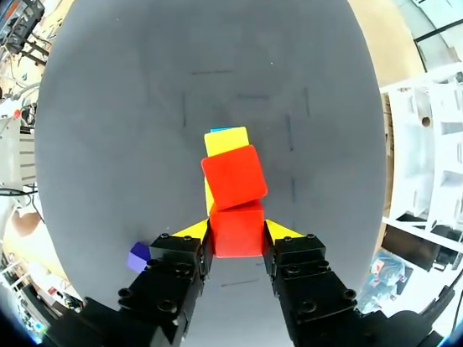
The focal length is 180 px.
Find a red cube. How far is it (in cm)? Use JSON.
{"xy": [234, 173], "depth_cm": 9.4}
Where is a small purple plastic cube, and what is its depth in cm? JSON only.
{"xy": [139, 256], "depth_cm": 16.7}
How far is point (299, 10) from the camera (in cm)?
21.6
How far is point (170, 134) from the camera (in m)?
0.197
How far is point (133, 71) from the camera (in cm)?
18.4
